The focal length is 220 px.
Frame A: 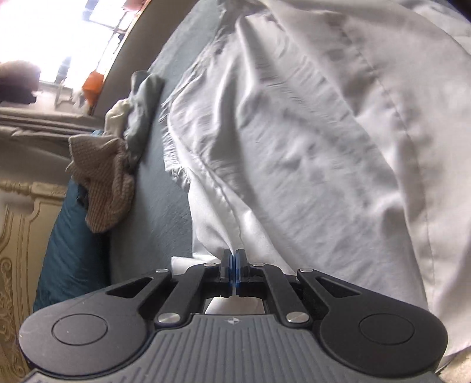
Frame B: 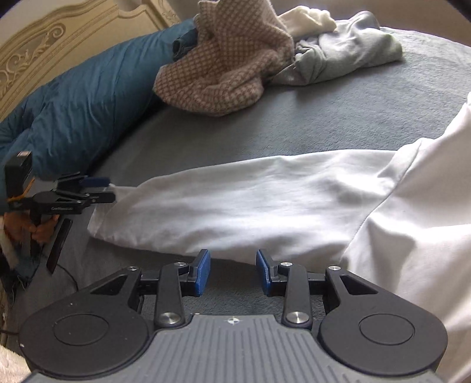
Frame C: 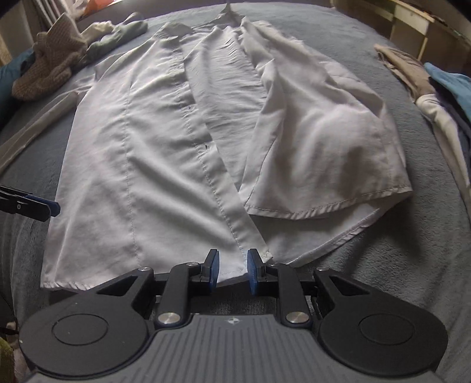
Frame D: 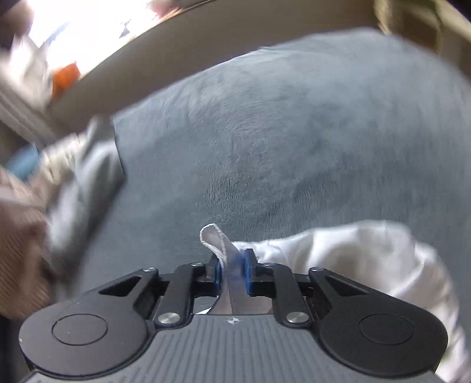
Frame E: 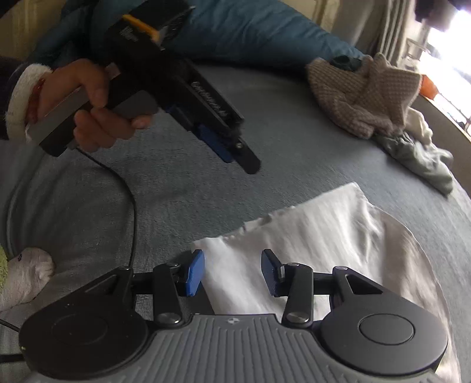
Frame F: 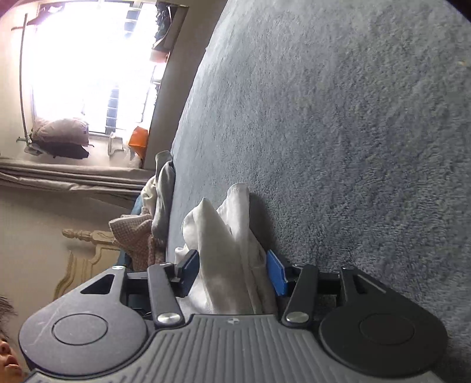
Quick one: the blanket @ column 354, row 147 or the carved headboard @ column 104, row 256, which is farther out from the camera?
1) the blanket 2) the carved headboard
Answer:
2) the carved headboard
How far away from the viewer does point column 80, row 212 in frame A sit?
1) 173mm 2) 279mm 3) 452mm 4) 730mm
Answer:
4) 730mm
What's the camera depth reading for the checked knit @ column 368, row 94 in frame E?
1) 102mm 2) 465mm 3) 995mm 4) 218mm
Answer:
2) 465mm
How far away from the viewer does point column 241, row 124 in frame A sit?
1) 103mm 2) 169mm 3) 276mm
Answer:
3) 276mm
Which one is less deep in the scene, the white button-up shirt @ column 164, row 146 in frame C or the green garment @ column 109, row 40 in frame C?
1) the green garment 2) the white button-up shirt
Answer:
2) the white button-up shirt
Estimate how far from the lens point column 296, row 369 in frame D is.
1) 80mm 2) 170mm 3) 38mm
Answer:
3) 38mm
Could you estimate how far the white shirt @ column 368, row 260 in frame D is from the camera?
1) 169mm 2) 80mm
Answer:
1) 169mm
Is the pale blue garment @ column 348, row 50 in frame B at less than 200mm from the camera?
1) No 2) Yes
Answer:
1) No
